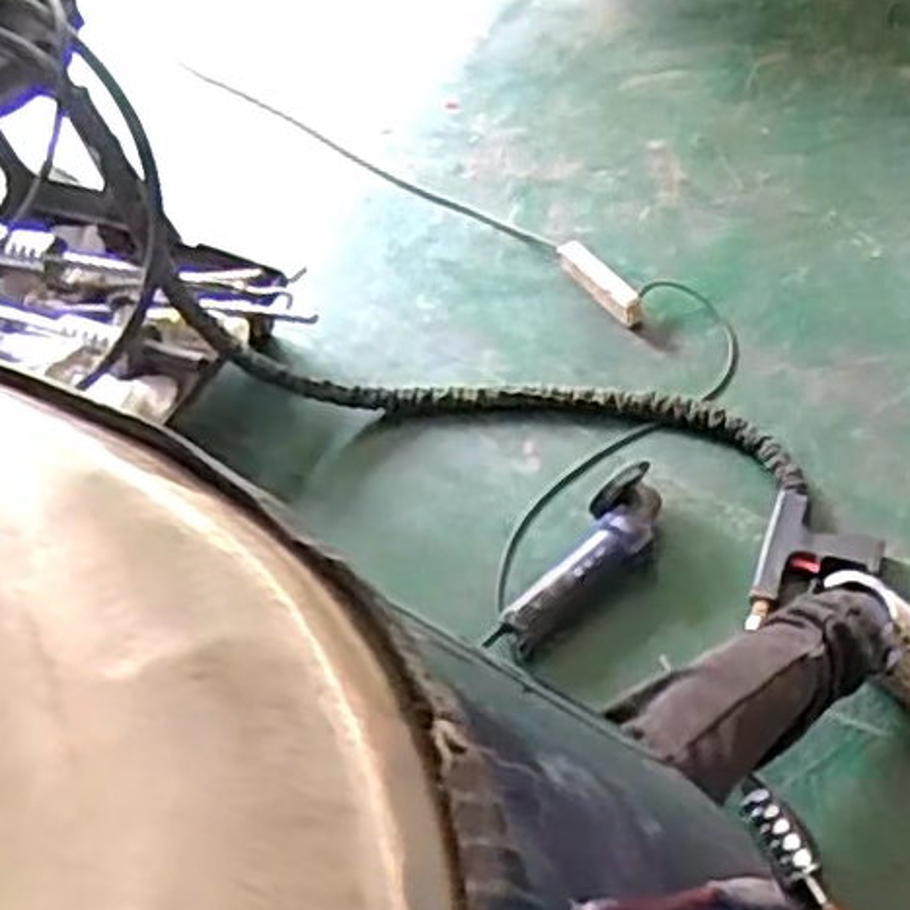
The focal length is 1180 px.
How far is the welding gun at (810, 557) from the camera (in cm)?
154.7
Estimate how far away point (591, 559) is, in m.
1.52
